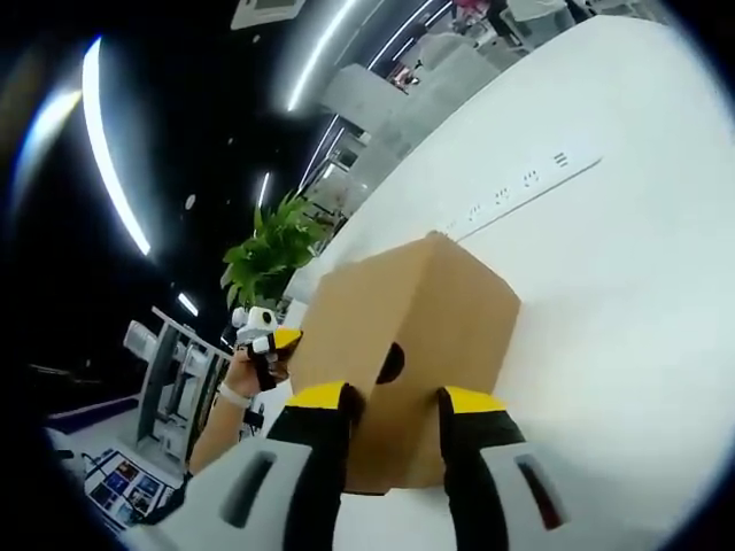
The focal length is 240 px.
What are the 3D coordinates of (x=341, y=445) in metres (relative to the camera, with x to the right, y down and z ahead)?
(-0.015, 0.058, 0.069)

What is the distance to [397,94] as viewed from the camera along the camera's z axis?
4063mm

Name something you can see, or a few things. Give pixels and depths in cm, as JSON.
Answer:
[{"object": "green plant", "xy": [269, 247], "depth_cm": 58.5}, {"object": "box", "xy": [431, 305], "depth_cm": 12.3}, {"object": "white power strip", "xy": [524, 184], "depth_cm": 22.4}]

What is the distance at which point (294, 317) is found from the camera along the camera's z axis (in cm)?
118.8

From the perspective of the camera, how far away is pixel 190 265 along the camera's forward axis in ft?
9.718

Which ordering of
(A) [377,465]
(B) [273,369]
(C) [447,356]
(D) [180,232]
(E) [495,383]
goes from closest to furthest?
1. (A) [377,465]
2. (C) [447,356]
3. (E) [495,383]
4. (B) [273,369]
5. (D) [180,232]

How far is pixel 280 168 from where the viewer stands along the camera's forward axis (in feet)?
15.800

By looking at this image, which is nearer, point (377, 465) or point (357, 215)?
point (377, 465)

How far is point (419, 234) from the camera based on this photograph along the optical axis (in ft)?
1.312

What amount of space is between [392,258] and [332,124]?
233.94 inches

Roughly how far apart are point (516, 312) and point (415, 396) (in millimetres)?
101

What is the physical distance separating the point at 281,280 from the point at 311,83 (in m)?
4.922

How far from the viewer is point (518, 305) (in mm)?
161

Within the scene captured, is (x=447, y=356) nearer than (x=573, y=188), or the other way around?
(x=447, y=356)

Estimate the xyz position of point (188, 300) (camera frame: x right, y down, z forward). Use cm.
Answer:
(-334.5, 33.9, 308.7)

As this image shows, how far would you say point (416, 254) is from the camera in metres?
0.134

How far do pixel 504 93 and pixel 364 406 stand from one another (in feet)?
2.053

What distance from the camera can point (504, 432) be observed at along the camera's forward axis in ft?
0.220
